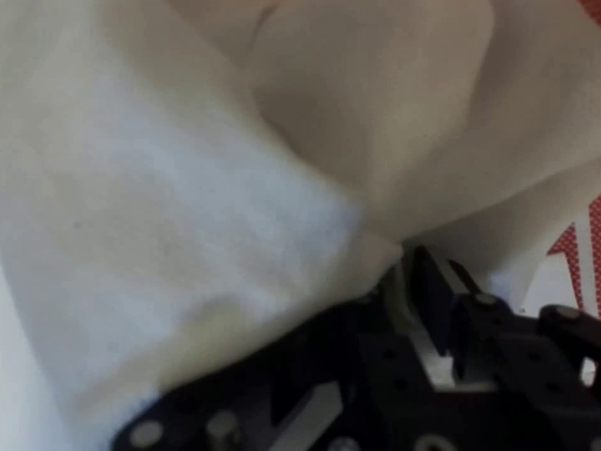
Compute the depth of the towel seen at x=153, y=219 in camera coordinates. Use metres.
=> Maybe 0.107m.
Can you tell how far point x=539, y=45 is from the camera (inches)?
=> Close to 5.0in.
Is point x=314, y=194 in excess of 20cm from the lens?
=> no
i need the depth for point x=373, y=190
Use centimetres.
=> About 12.1cm from the camera.
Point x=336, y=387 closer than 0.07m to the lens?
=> no
